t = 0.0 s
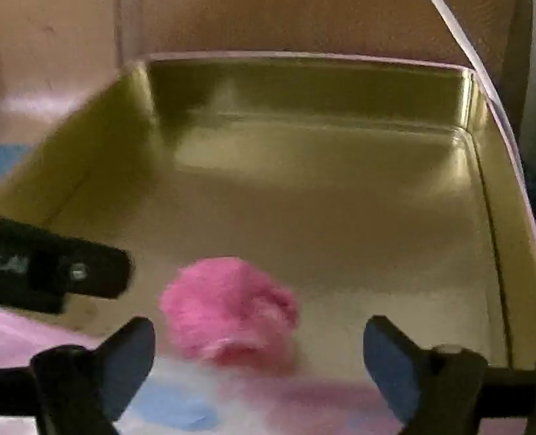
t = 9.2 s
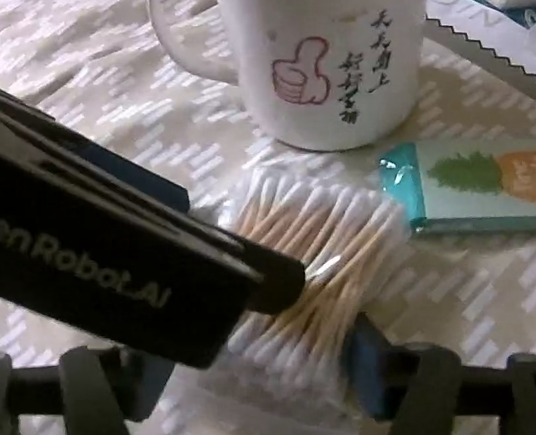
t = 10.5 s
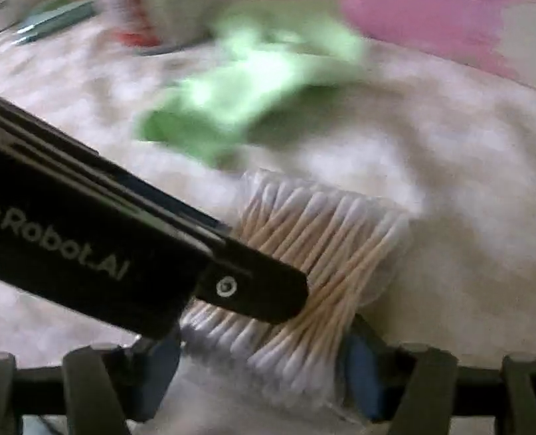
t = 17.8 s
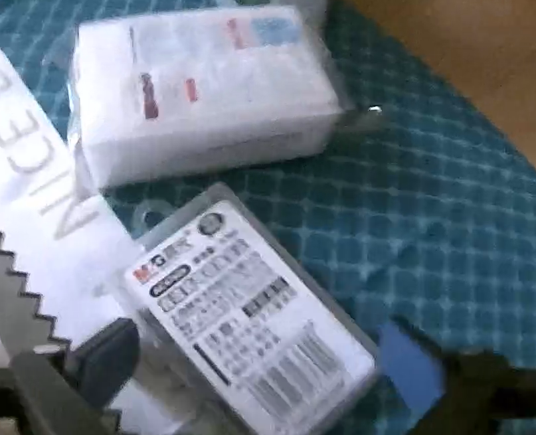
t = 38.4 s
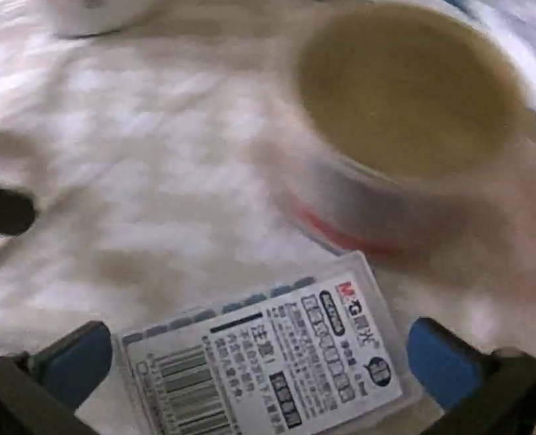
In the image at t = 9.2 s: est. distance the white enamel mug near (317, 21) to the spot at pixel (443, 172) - 3.1 inches
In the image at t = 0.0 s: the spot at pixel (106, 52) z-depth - 18.0 inches
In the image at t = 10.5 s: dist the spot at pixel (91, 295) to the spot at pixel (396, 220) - 3.6 inches
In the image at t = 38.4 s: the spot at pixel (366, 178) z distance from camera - 5.5 inches
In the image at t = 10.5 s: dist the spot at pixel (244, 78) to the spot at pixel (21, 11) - 9.9 inches
